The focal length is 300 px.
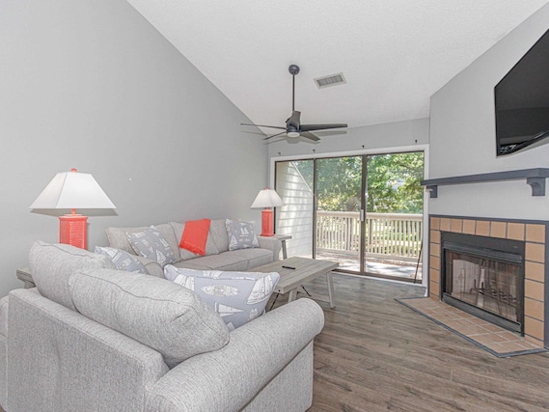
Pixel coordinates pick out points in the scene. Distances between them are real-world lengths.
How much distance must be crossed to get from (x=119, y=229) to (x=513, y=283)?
386 centimetres

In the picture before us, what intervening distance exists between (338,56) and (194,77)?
1998 mm

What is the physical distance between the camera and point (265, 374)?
108 centimetres

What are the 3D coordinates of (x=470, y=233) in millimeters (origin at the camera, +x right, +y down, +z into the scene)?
(2057, 293, 3050)

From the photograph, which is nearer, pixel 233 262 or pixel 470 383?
pixel 470 383

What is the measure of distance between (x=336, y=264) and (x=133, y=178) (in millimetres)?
2504

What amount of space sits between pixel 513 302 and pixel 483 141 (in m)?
1.57

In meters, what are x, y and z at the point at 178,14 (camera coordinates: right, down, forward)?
(-1.05, -2.12, 3.36)

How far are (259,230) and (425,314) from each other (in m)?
3.12

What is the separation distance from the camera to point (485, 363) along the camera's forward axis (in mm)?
2132

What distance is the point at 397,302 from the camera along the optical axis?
11.4 feet

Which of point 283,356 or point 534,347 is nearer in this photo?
point 283,356

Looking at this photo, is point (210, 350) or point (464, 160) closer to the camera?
point (210, 350)

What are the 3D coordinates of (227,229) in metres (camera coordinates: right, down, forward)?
(-0.67, 0.33, 4.30)

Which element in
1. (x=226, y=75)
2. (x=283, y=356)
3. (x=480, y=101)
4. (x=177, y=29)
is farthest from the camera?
(x=226, y=75)

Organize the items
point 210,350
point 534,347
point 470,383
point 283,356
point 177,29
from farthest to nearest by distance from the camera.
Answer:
point 177,29 → point 534,347 → point 470,383 → point 283,356 → point 210,350

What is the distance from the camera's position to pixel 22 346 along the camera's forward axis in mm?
1457

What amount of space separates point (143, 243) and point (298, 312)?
217cm

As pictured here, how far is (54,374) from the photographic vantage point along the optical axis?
4.15 feet

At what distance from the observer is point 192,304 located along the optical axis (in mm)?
933

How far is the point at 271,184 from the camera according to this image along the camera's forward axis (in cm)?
569

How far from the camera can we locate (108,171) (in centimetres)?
326

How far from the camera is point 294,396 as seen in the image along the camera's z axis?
1.45 meters
